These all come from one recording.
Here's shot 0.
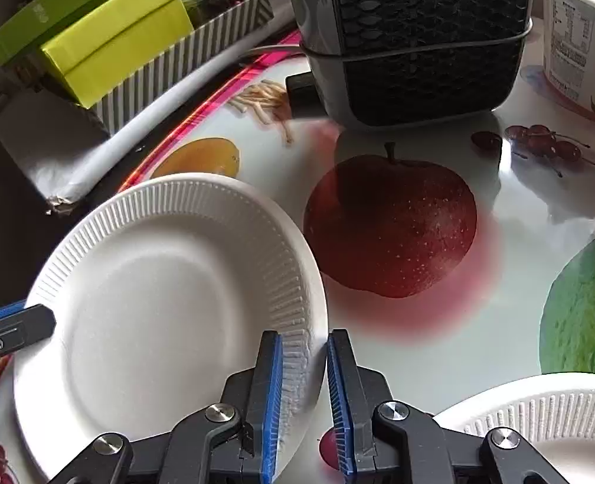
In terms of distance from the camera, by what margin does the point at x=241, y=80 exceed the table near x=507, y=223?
12.7 centimetres

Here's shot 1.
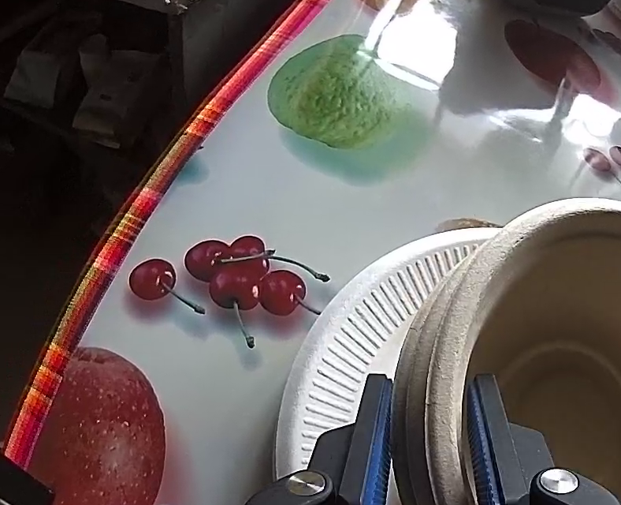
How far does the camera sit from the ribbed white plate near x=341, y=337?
15.7 centimetres

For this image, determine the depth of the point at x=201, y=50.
39.2 centimetres

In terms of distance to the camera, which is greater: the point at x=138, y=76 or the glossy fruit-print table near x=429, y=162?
the point at x=138, y=76

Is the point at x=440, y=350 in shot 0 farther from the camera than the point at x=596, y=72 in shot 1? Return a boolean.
false

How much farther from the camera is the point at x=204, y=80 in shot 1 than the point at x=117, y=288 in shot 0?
24.9 centimetres

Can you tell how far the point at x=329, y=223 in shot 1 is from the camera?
20.6 centimetres

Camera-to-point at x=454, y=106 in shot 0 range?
17.1 centimetres

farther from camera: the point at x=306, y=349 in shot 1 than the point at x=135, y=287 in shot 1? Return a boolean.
false

